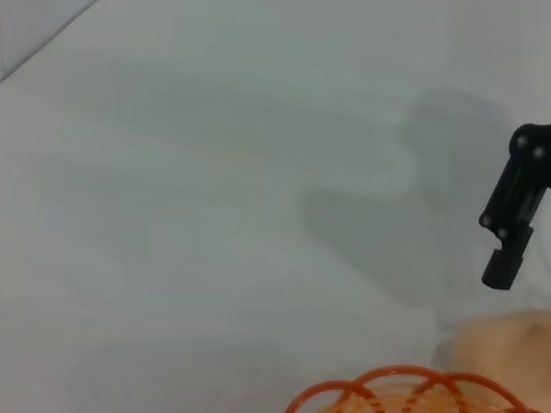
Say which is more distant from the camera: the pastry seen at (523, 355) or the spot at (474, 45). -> My answer is the spot at (474, 45).
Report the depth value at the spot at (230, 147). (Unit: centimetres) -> I'd estimate 52.8 centimetres.
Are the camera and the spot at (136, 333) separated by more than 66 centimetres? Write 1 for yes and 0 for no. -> 0
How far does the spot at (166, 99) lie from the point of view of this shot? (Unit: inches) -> 22.0 inches, roughly.
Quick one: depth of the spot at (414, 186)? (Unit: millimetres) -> It's 522 millimetres away.
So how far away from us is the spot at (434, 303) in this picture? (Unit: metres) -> Maybe 0.444 metres.
